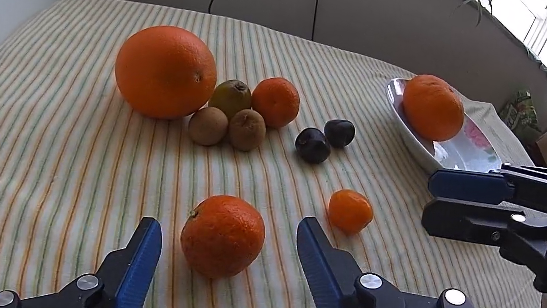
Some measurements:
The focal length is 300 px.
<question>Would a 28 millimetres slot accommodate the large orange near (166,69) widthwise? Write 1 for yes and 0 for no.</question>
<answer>0</answer>
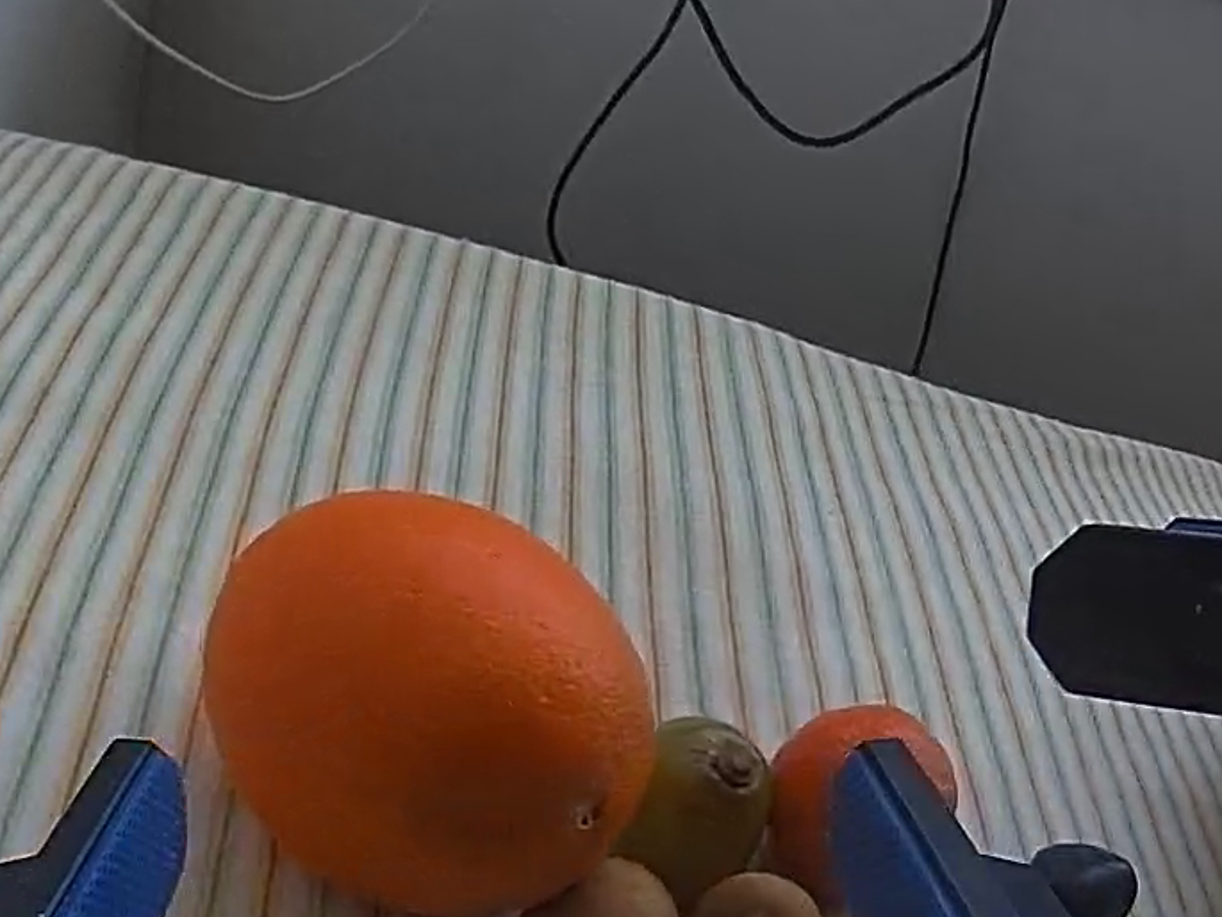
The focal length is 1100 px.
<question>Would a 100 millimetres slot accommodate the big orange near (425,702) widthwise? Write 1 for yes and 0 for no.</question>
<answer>1</answer>
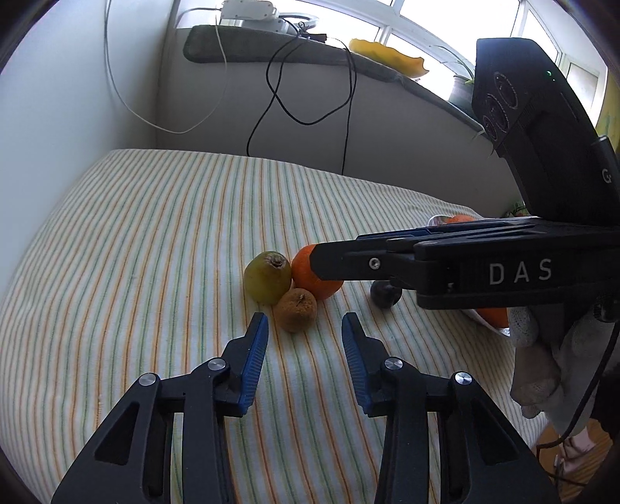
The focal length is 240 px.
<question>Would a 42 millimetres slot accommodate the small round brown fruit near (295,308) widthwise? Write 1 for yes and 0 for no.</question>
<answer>1</answer>
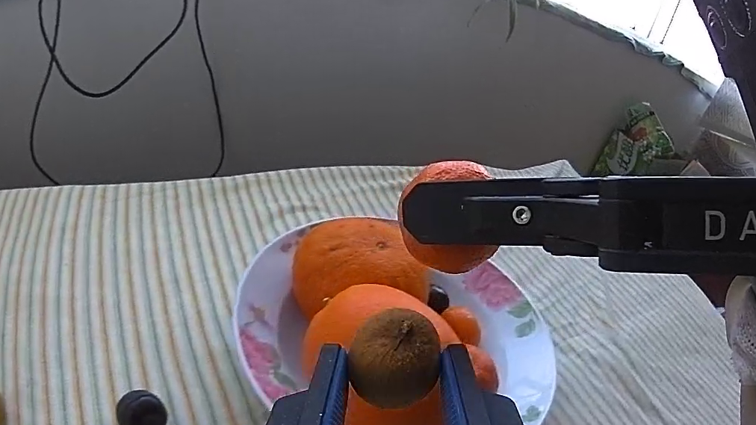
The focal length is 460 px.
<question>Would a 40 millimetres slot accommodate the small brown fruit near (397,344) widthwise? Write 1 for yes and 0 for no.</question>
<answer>1</answer>
